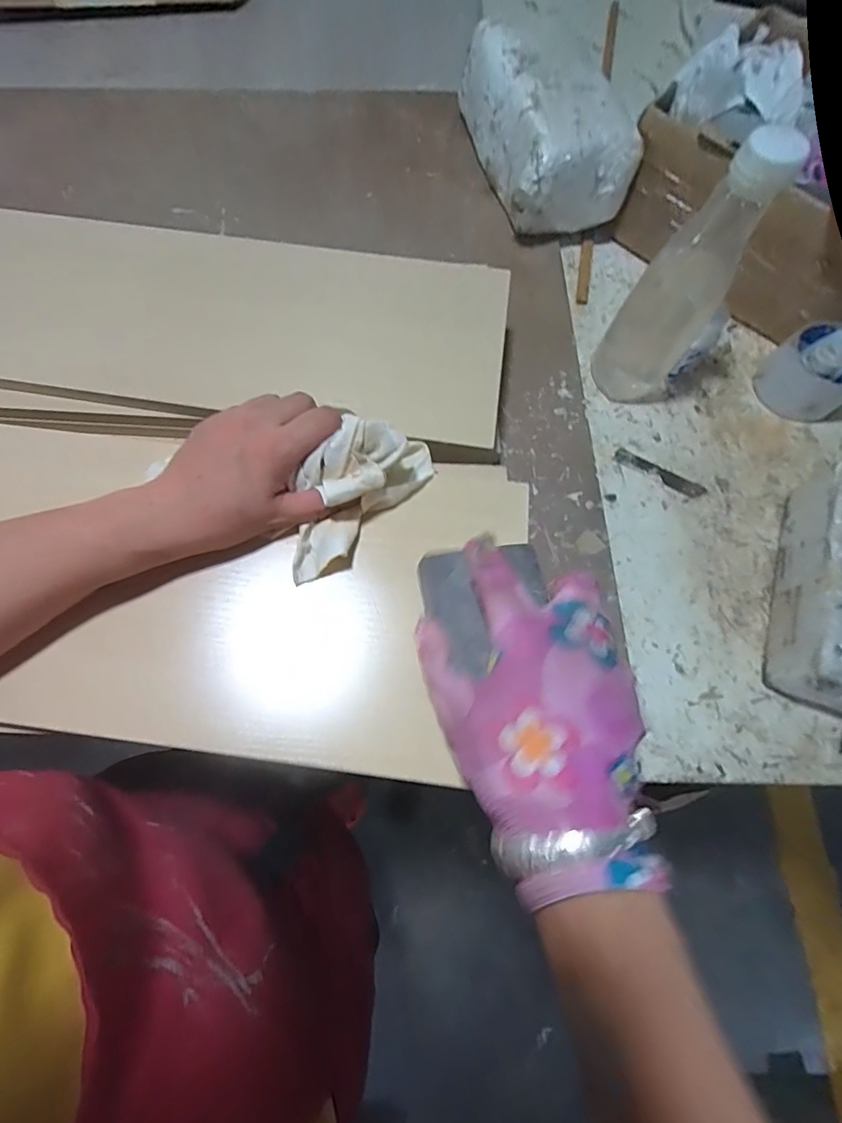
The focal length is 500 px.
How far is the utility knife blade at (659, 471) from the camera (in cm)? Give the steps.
Edges: (614, 453), (703, 495)
Real span ≈ 9.8 cm
Apparent span = sqrt((703 - 614)^2 + (495 - 453)^2) = 98 px
Depth = focal length * real span / apparent span = 500 * 9.8 / 98 = 50.0 cm
